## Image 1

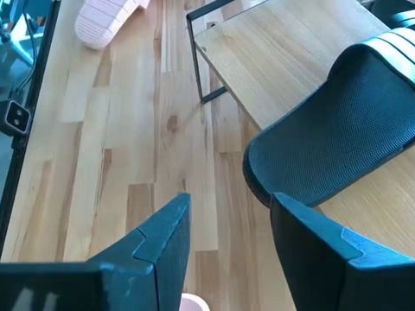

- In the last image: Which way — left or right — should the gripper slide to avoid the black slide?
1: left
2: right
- 1
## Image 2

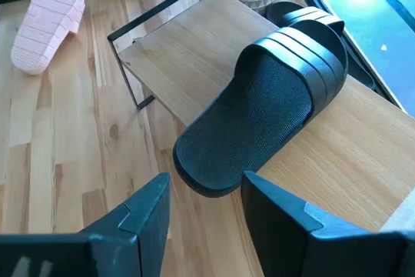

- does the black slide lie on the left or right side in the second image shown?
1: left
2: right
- 2
